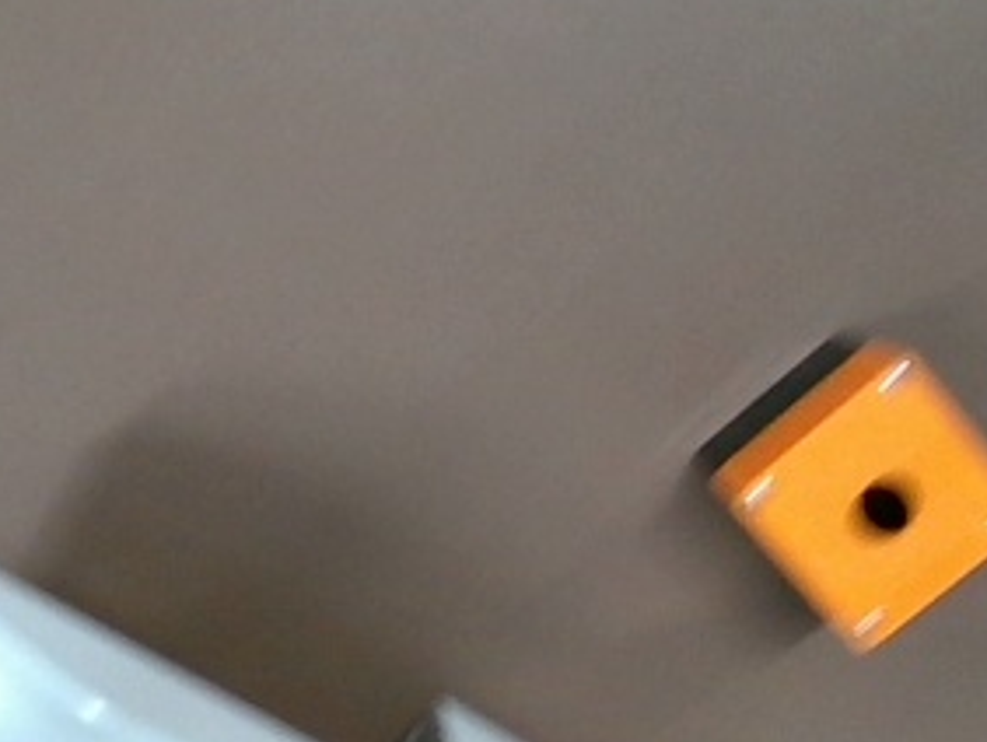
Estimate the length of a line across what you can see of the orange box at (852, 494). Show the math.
Physical size: about 7.8 cm
Endpoints: (773, 560), (957, 409)
Size in the image = sqrt((957 - 773)^2 + (560 - 409)^2) = 238 px
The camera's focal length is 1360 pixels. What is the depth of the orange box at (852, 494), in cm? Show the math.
Distance = focal length * physical size / size in the image = 1360 * 7.8 / 238 = 44.6 cm
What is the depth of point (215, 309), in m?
0.500
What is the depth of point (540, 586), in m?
0.532
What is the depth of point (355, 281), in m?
0.498
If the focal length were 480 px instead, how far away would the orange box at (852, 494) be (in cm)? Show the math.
Distance = focal length * physical size / size in the image = 480 * 7.8 / 238 = 15.7 cm
